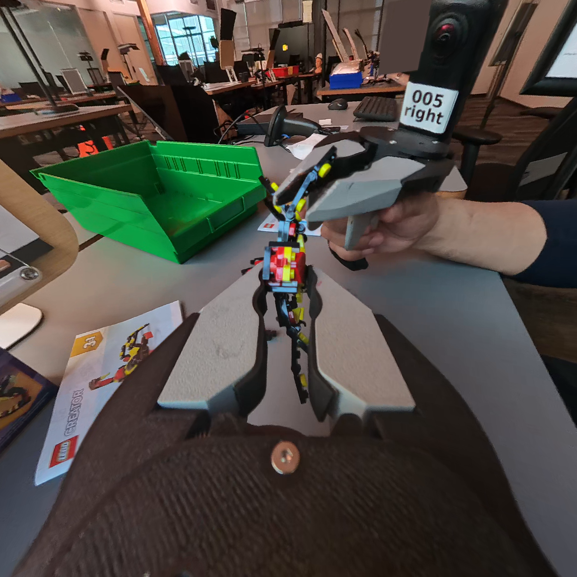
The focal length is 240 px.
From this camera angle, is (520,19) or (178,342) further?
(520,19)

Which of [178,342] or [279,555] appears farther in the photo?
[178,342]

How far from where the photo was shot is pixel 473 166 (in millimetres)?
923

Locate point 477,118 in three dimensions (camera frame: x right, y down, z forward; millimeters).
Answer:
(2884, -2587, 3684)

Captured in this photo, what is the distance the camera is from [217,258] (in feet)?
1.120

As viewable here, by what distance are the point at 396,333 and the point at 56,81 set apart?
7592 mm

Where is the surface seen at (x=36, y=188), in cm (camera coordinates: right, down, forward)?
(-142.3, -56.3, 136.9)

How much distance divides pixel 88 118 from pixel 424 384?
213.7cm

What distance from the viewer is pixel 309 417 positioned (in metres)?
0.179

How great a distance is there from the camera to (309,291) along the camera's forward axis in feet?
0.423

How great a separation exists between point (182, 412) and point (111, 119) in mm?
2274

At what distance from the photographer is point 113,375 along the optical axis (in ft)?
0.697

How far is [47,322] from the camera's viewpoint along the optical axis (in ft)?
0.886

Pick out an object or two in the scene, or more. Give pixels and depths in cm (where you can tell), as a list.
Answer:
- instruction booklet [103,374]: 21.3 cm
- small brick model [281,265]: 11.5 cm
- grey table [421,328]: 23.1 cm
- green bin [150,193]

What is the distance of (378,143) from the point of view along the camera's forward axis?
18.7 cm

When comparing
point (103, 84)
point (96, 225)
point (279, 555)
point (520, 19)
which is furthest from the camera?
point (103, 84)

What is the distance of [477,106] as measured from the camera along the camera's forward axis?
13.875 feet

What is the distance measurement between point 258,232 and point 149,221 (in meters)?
0.155
